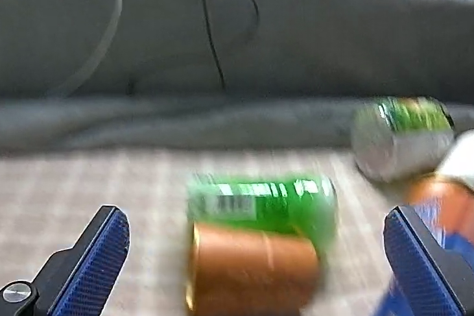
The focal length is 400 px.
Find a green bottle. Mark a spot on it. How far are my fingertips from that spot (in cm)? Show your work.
Where the fingertips would meet: pixel (256, 208), depth ≈ 13.1 cm
Green bottle: pixel (298, 204), depth ≈ 28.8 cm
Ahead = object depth − fingertip depth = 28.8 − 13.1 = 15.7 cm
Right of the fingertips ≈ 3.1 cm
Down from the fingertips ≈ 3.9 cm
Distance = √(ahead² + right² + down²) = √(15.7² + 3.1² + 3.9²) = 16.5 cm
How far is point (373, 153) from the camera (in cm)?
40.0
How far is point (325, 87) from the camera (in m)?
0.487
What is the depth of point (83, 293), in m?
0.079
